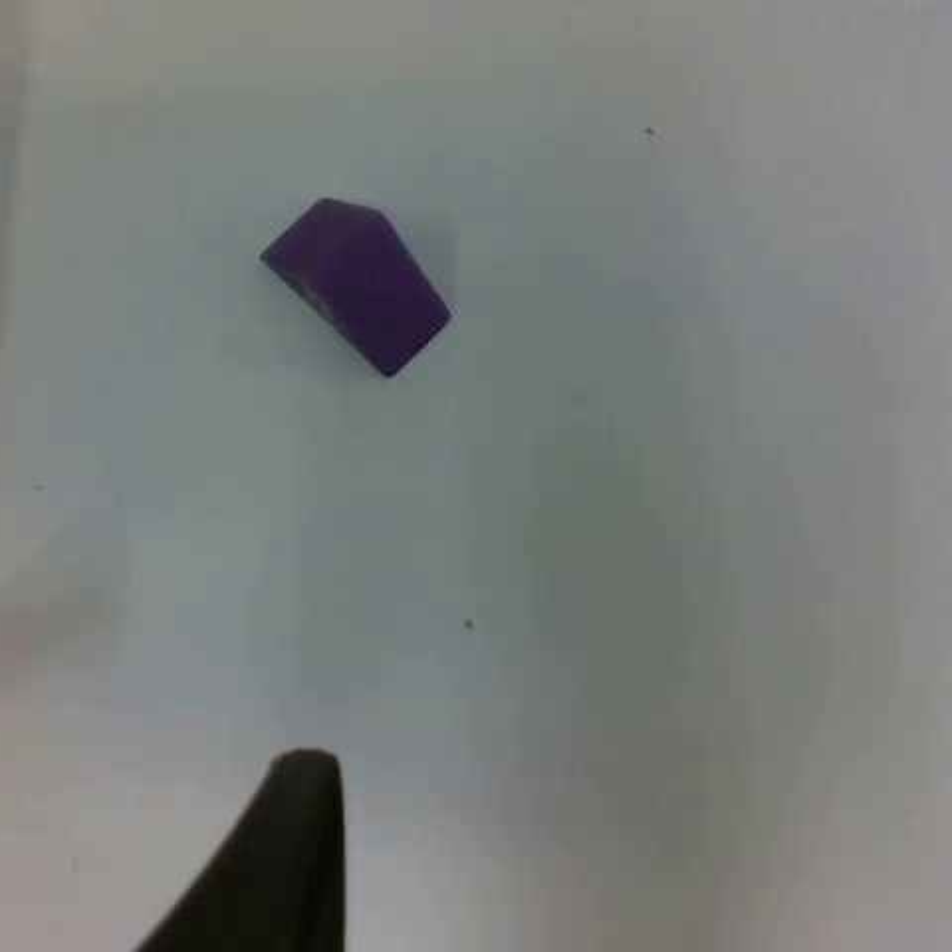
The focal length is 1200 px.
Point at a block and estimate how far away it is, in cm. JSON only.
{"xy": [342, 256], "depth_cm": 34.7}
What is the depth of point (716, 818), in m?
0.343
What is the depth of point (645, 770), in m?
0.347
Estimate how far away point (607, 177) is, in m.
0.393
